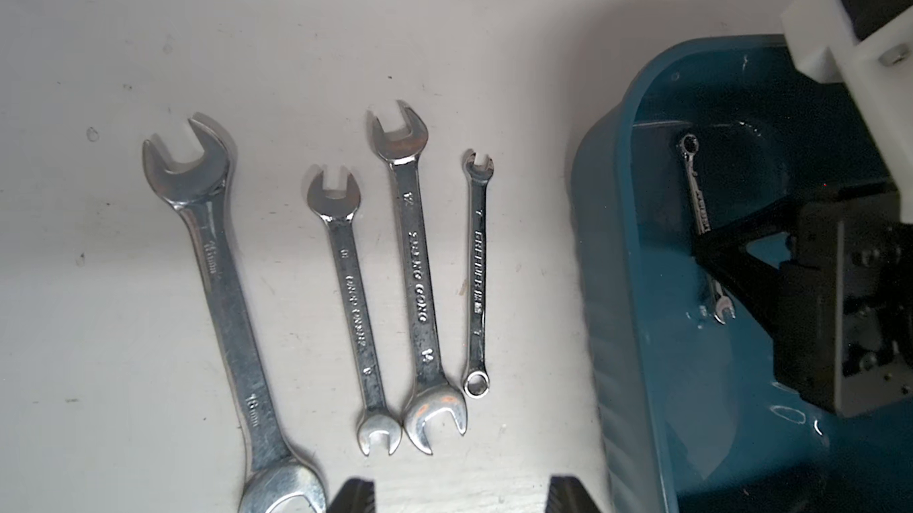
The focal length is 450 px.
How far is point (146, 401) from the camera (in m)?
0.185
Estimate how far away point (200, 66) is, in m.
0.199
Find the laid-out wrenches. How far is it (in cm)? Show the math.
Position in the image: (413, 276)
Endpoints: (398, 101), (434, 417)
Size in the image = sqrt((434 - 398)^2 + (417 - 101)^2) = 318 px
Physical size: about 14.3 cm
Depth = focal length * physical size / size in the image = 450 * 14.3 / 318 = 20.2 cm
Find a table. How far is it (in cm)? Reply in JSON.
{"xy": [35, 54], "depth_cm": 18.5}
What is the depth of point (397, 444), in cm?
20.7
